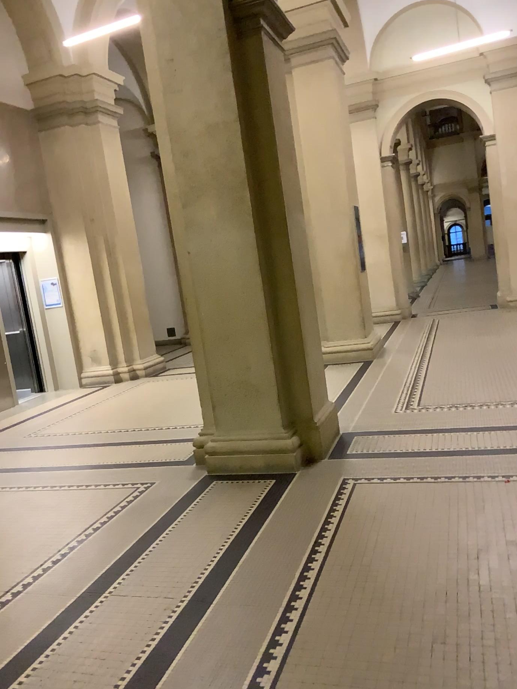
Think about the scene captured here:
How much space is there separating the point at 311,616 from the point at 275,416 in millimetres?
1928

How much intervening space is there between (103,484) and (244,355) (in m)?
1.43

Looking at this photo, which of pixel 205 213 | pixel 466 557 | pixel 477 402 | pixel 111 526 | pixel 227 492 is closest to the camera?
pixel 466 557

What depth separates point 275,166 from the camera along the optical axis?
417 cm

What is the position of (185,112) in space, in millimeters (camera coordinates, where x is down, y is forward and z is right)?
(-1604, 4101, -508)

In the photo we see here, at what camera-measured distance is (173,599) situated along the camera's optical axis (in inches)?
107

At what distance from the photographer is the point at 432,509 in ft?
10.5

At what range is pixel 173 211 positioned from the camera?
4.29 m

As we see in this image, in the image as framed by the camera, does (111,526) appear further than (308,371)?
No

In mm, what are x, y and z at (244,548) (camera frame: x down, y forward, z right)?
(1052, 3095, -73)

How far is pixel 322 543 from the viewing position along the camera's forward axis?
3.02 metres

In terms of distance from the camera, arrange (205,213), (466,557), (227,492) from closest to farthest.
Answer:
(466,557), (227,492), (205,213)

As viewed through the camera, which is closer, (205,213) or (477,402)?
(205,213)

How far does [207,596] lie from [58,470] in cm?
267

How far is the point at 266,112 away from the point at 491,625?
3.35 meters

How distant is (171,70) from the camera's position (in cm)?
408

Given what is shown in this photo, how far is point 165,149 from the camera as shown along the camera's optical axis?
423cm

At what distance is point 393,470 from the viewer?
3.87 meters

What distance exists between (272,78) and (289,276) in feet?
4.61

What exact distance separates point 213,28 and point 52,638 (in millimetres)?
3686

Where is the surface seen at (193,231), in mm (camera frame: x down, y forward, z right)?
(-809, 4238, -462)

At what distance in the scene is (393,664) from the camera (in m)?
2.10

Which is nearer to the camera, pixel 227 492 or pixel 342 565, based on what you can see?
pixel 342 565
